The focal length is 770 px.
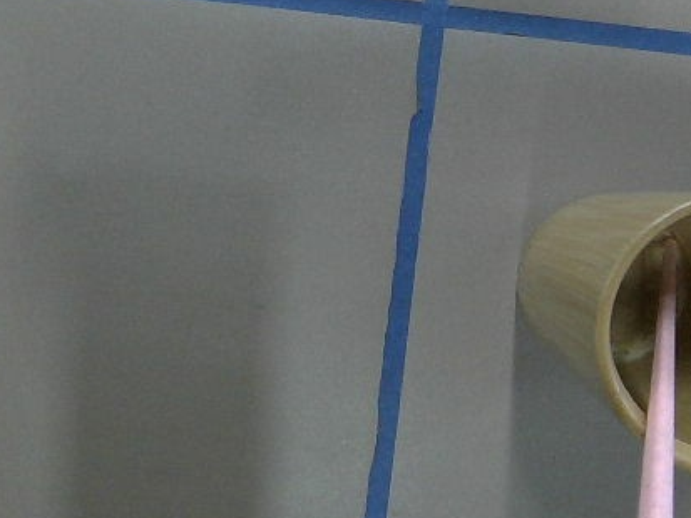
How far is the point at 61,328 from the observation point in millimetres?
353

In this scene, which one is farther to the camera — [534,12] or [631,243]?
[534,12]

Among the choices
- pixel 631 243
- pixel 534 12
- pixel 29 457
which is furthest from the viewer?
pixel 29 457

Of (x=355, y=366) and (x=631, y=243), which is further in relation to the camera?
(x=355, y=366)

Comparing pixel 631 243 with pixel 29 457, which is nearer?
pixel 631 243

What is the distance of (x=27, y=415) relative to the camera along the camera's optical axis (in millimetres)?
357

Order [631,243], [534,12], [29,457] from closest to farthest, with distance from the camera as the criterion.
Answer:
[631,243] < [534,12] < [29,457]

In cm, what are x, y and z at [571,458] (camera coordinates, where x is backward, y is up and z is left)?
(-35.0, -9.0, -10.2)

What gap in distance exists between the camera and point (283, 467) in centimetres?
35.5

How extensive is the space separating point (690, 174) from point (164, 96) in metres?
0.236

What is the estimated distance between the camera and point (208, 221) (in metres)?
0.347

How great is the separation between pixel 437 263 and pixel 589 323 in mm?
125

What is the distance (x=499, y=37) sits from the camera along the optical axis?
0.335m

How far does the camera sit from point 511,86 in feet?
1.105

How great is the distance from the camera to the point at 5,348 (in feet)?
1.163

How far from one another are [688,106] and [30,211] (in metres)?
0.296

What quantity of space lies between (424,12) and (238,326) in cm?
16.2

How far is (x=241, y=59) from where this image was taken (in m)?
0.340

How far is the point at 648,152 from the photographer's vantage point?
13.27 inches

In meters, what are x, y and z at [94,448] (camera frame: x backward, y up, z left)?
(-0.357, -0.085, 0.112)

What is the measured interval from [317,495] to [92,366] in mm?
116

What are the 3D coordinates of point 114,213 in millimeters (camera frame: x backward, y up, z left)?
(-348, 21, 102)

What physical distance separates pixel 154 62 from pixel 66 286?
107mm
